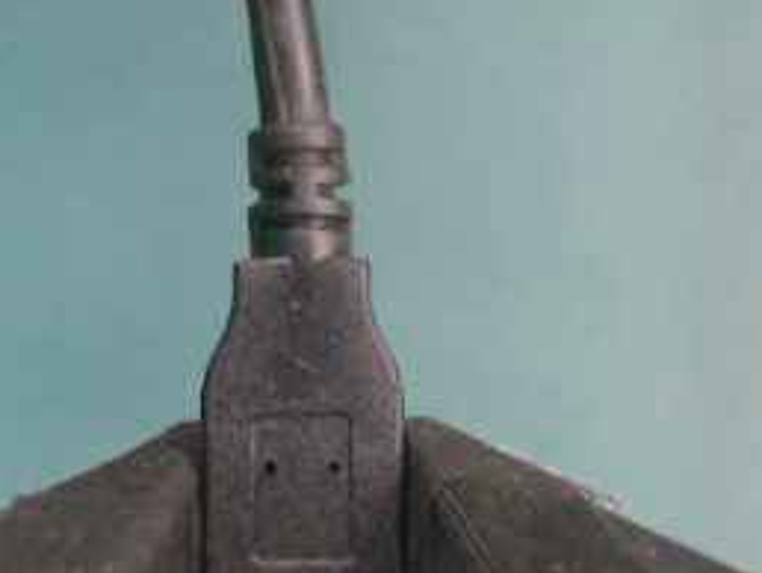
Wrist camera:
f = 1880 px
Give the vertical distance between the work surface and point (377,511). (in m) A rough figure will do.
Approximately 0.09 meters.
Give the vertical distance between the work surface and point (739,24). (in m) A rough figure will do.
Approximately 0.00 meters.
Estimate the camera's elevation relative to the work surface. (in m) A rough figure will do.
Approximately 0.22 meters.
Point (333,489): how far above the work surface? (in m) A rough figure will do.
Approximately 0.09 meters.
